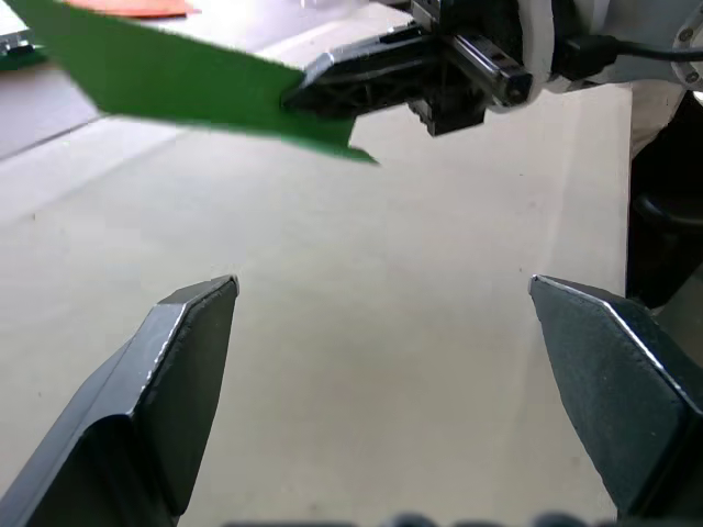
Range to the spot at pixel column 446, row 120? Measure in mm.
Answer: About 195 mm.
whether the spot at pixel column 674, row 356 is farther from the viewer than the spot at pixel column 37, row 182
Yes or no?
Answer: no
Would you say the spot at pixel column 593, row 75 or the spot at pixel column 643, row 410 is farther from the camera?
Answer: The spot at pixel column 593, row 75, I'd say.
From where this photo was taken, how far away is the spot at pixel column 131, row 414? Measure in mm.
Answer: About 57 mm from the camera.
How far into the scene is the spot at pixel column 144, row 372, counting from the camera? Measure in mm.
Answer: Roughly 63 mm.
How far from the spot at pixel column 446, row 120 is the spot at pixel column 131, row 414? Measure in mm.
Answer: Straight line: 176 mm.
